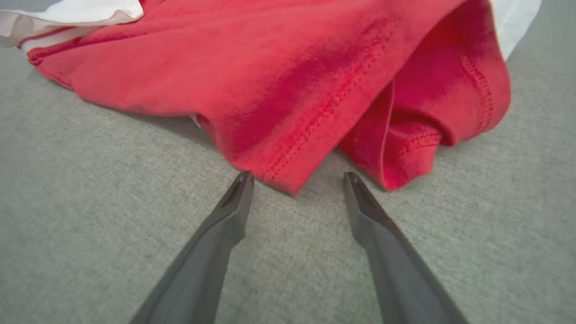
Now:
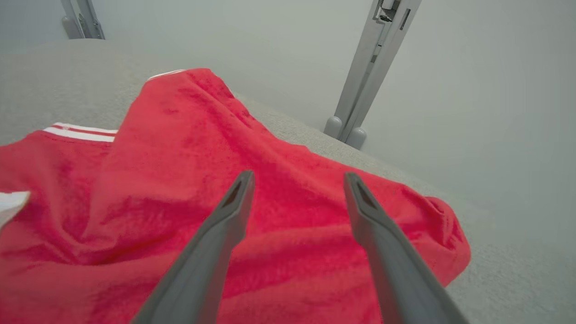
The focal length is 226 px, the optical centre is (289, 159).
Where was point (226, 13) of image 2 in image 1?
out of view
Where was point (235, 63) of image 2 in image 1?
out of view
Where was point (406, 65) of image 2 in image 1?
out of view
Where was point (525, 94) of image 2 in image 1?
out of view
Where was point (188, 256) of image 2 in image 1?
on the gripper
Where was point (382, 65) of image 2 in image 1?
out of view
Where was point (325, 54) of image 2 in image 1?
out of view
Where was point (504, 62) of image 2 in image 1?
out of view
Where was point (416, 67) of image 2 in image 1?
out of view
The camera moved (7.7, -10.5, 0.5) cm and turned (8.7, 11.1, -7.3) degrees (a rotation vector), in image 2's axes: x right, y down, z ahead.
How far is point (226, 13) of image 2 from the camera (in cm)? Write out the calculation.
Same point in image 1: out of view, so can't triangulate
Depth by eye ≈ 56.3 cm
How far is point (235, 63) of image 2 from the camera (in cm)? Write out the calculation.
Same point in image 1: out of view, so can't triangulate
Depth by eye ≈ 63.6 cm
